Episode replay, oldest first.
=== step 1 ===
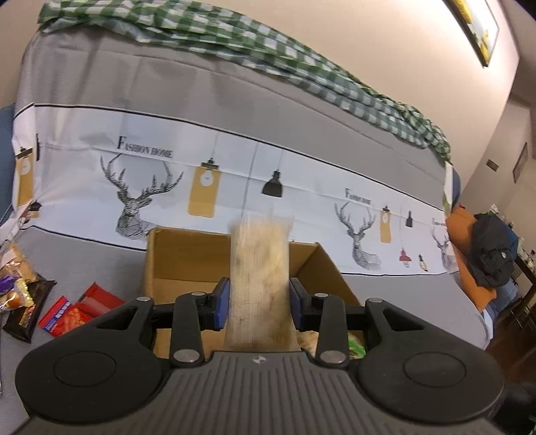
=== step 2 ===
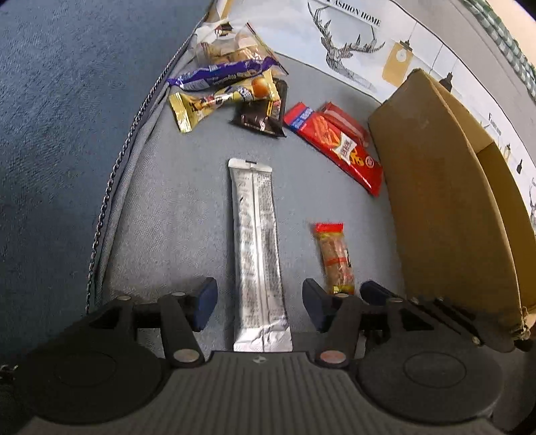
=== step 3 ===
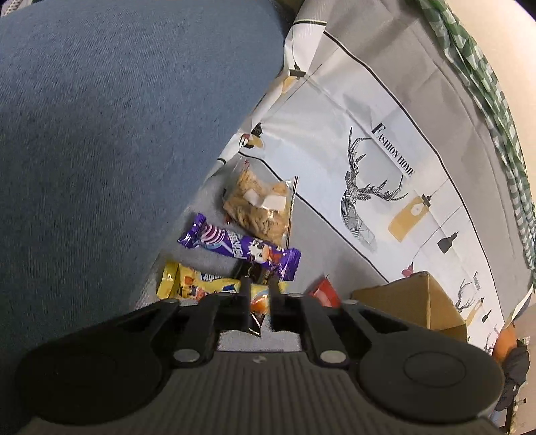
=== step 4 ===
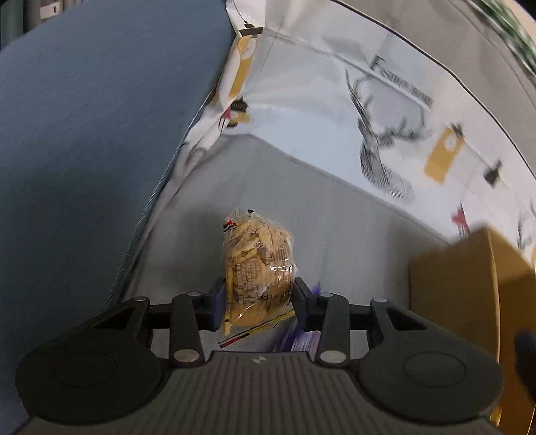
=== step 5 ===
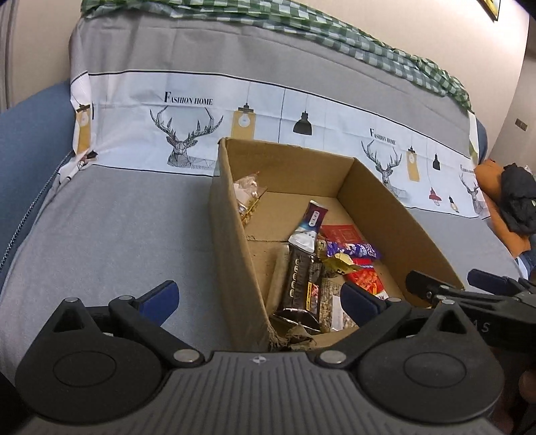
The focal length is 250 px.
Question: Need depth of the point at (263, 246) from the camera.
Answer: 38.6 cm

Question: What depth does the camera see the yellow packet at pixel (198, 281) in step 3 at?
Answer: 21.2 cm

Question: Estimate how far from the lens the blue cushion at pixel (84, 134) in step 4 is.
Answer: 9.5 cm

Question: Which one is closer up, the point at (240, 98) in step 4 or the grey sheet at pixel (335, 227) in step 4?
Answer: the grey sheet at pixel (335, 227) in step 4

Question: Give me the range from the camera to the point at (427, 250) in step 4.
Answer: 33.1 cm

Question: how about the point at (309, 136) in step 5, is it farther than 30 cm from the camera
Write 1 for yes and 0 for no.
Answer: 1

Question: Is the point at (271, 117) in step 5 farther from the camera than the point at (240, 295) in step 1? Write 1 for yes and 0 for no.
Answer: 1

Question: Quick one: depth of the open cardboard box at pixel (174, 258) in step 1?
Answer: 34.4 cm

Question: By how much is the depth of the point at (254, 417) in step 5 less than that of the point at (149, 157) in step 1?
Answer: 44.6 cm

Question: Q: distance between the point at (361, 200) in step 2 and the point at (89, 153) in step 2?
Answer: 26.0 cm

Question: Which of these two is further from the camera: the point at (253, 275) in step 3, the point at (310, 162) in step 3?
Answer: the point at (310, 162) in step 3

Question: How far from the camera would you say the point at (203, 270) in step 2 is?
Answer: 17.1 cm

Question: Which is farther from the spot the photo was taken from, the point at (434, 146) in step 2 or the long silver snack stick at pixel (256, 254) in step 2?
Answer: the point at (434, 146) in step 2

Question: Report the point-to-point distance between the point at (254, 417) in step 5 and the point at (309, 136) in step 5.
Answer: 70.9 cm

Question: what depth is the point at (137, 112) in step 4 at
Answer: 13.0 cm

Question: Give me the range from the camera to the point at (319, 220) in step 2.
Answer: 23.1 cm

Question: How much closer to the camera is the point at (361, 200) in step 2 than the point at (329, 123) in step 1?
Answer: 37.0 cm

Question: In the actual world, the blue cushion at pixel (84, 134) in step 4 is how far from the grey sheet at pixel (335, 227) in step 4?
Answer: 26.9 cm

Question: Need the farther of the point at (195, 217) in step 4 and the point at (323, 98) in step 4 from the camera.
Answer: the point at (323, 98) in step 4

